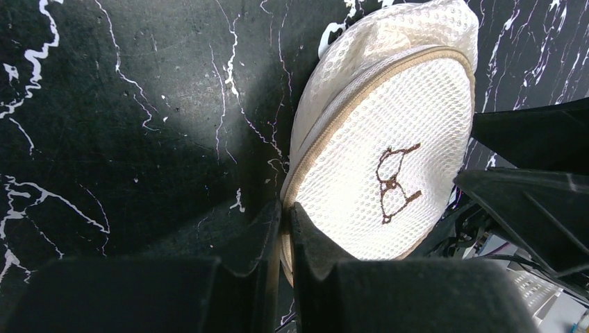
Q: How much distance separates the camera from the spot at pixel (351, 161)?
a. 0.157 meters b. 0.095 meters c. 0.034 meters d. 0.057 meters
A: a.
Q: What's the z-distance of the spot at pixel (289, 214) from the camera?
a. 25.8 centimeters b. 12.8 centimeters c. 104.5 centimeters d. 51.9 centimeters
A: b.
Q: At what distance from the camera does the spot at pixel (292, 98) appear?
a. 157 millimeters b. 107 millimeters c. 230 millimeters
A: a.
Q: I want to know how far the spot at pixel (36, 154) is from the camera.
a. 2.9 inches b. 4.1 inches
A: b.
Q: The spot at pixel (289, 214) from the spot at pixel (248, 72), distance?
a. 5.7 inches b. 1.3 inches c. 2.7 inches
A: c.
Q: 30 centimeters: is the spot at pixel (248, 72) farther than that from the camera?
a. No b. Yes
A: a.
